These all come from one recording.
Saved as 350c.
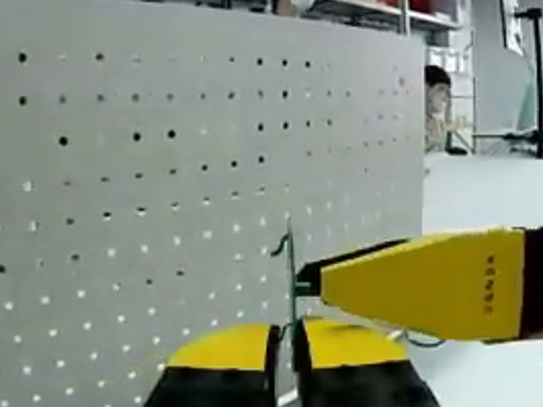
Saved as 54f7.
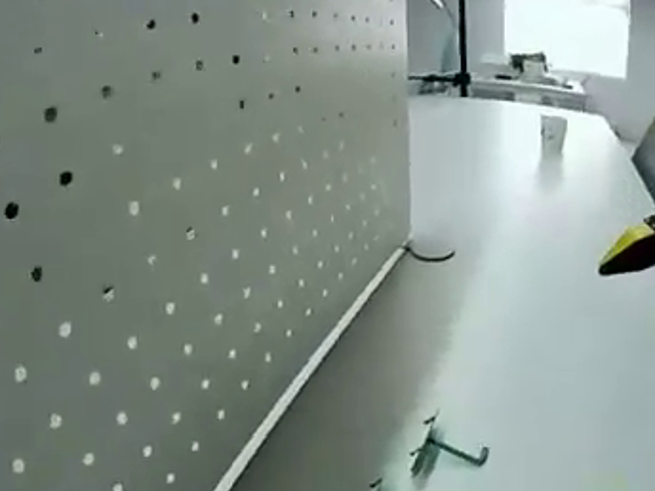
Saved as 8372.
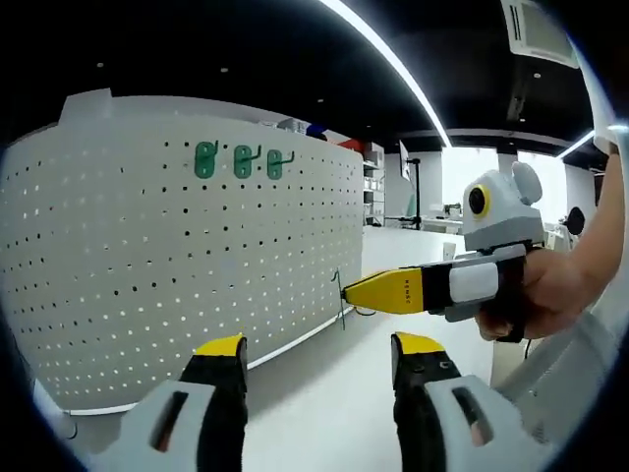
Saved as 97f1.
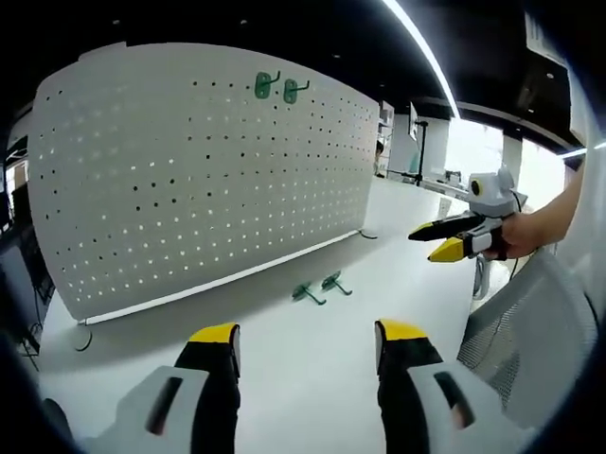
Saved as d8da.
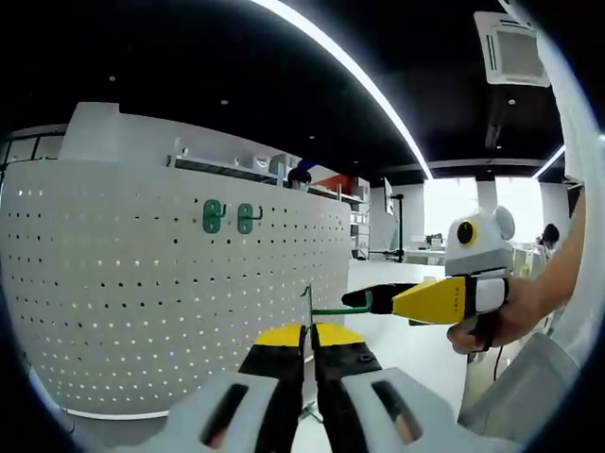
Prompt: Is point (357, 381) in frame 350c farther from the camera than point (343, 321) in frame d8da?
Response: No.

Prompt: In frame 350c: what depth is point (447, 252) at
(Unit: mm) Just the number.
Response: 99

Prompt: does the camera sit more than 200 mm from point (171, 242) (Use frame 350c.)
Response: Yes.

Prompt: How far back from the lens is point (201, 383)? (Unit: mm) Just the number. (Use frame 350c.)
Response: 82

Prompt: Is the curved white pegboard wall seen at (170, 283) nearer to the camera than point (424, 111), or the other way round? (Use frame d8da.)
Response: curved white pegboard wall seen at (170, 283)

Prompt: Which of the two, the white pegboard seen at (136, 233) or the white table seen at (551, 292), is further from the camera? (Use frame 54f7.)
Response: white table

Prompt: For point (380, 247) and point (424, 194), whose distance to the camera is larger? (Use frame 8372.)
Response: point (424, 194)

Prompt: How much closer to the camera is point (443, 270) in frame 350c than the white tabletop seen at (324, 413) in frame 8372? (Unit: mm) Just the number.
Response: 104

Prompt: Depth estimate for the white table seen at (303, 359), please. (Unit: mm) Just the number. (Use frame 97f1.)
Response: 200

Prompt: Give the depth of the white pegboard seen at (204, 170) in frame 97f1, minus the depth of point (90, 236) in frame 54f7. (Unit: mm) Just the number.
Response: 92

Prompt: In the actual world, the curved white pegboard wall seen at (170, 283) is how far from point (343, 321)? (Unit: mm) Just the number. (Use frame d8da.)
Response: 434

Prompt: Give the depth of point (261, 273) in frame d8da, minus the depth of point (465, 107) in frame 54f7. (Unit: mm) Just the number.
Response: -1162

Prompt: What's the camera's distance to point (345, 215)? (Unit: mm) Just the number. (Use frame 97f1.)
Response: 490

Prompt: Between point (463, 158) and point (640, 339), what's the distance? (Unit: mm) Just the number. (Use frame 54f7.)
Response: 572

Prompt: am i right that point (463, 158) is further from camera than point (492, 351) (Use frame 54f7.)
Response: Yes.

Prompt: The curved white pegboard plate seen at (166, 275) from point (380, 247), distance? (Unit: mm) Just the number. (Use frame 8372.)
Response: 1101

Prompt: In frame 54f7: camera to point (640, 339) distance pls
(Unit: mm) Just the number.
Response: 273

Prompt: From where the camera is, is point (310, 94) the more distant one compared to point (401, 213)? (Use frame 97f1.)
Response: No.

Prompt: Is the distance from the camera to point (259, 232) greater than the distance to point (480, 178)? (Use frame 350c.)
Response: No.

